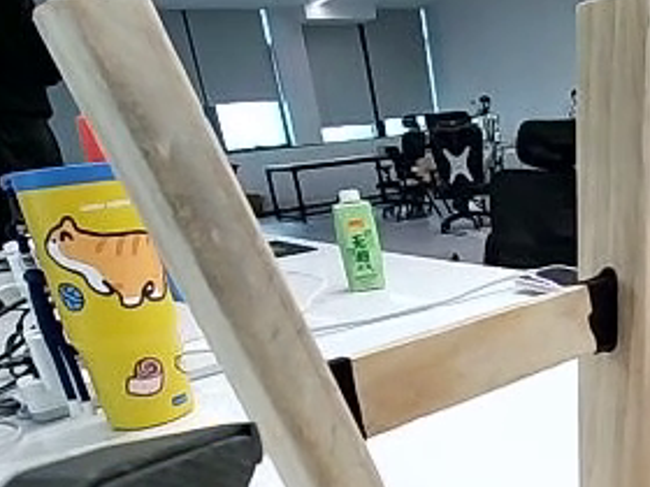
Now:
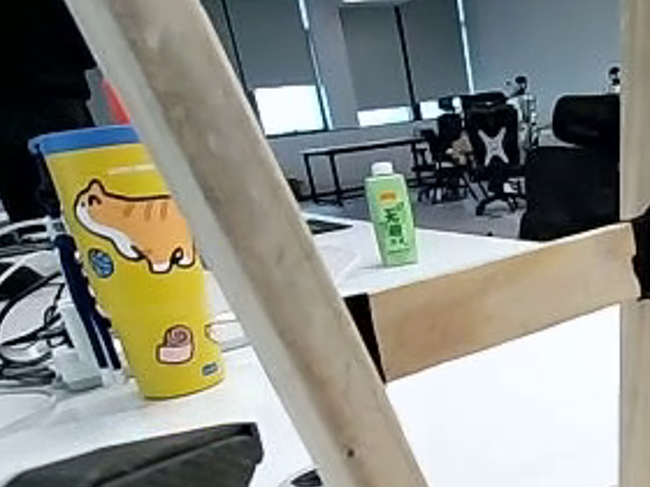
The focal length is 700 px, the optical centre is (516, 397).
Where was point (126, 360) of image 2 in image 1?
[94, 391]
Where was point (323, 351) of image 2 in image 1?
[312, 415]
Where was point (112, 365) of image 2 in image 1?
[80, 396]
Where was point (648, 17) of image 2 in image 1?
[601, 102]
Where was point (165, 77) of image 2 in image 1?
[174, 182]
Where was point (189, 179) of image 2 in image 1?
[194, 269]
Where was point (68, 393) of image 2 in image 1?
[34, 424]
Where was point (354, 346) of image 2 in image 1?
[339, 409]
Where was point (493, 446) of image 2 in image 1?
[462, 477]
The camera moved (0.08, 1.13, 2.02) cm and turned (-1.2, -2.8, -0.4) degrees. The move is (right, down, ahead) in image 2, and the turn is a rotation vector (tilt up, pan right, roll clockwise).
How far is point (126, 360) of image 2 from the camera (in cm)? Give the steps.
Same point in image 1: (94, 391)
Lens distortion: small
With the camera's turn undone = (94, 391) rotated by (1.2, 2.8, 0.4) degrees = (139, 374)
Parallax in y = 374 - 360 = 14 px
Pixels from centre = 374 - 397 = -23 px
Depth = (focal length · move down - pixels from centre · move ahead) / parallax = (700 · 1.13 - (-23) · 2.02) / 14 = (791 - (-46.46)) / 14 = 837.46 / 14 = 59.8 cm
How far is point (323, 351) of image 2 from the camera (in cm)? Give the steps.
Same point in image 1: (312, 415)
Lens distortion: small
With the camera's turn undone = (312, 415) rotated by (1.2, 2.8, 0.4) degrees = (349, 399)
Parallax in y = 399 - 351 = 48 px
Pixels from centre = 399 - 397 = 2 px
Depth = (focal length · move down - pixels from centre · move ahead) / parallax = (700 · 1.13 - 2 · 2.02) / 48 = (791 - 4.04) / 48 = 786.96 / 48 = 16.4 cm
